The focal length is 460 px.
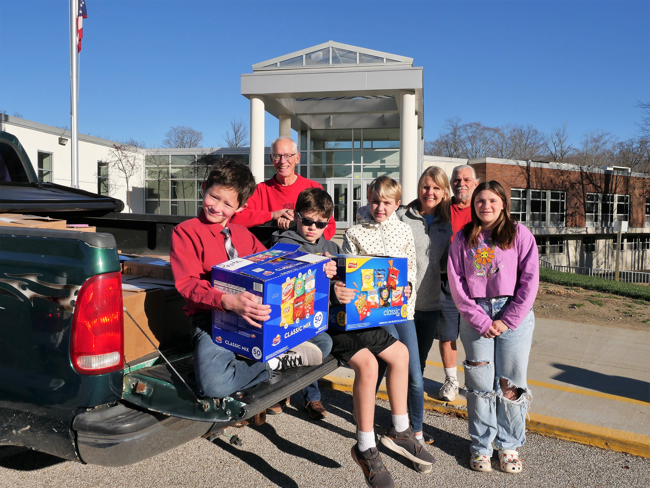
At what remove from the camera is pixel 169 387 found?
213cm

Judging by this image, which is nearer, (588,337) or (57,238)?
(57,238)

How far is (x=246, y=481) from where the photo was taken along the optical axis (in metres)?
2.86

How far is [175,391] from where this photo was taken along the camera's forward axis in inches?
84.4

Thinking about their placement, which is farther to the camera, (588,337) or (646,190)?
(646,190)

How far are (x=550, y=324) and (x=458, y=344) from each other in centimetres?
213

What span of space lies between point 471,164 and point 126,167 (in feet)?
76.7

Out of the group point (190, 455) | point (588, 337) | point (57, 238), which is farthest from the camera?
point (588, 337)

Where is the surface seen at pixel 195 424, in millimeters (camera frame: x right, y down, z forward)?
(-612, 857, 2188)

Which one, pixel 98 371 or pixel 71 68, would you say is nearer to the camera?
pixel 98 371

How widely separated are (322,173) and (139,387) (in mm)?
22207

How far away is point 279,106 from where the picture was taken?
18.6 m

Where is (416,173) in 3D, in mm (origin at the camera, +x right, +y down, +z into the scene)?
(3499, -2694, 17578)

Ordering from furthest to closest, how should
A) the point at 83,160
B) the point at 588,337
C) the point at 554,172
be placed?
1. the point at 554,172
2. the point at 83,160
3. the point at 588,337

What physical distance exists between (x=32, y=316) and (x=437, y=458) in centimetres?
267

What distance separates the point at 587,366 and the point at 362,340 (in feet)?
12.0

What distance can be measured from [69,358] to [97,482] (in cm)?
129

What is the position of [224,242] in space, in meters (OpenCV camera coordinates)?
(-0.59, -0.01, 2.69)

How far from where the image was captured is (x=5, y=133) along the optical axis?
480cm

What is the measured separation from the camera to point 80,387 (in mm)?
2014

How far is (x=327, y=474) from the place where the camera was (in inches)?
117

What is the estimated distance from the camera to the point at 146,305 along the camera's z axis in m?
2.44

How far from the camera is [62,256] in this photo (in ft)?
6.49
